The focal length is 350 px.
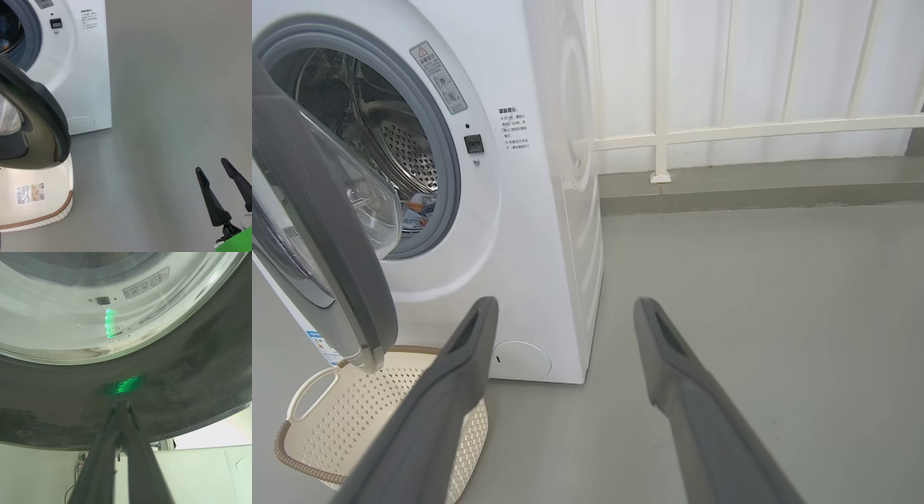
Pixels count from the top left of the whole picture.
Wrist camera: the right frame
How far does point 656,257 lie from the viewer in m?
0.964

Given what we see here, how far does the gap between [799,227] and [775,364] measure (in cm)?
54.7

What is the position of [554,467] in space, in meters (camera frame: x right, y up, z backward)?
(-0.049, -0.312, -0.493)

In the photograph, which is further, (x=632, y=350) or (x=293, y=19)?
(x=632, y=350)

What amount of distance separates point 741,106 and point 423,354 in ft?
3.665

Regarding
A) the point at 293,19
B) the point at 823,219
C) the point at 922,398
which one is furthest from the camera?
the point at 823,219

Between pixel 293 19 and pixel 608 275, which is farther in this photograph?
pixel 608 275

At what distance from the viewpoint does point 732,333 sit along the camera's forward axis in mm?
693

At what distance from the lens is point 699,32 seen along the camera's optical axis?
1012mm

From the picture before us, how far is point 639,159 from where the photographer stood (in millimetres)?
1246

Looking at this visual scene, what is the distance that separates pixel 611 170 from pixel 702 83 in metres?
0.397

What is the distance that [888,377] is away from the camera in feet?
1.900

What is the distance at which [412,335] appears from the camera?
1.901ft

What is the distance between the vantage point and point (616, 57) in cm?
105.9

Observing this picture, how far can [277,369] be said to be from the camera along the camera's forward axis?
2.325ft

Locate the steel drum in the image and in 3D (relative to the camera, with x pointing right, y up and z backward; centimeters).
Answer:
[401, 146], at (-39.9, 22.6, -69.8)

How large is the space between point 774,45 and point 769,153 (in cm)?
33.6

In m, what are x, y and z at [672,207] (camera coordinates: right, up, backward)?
(0.279, 0.151, -1.178)
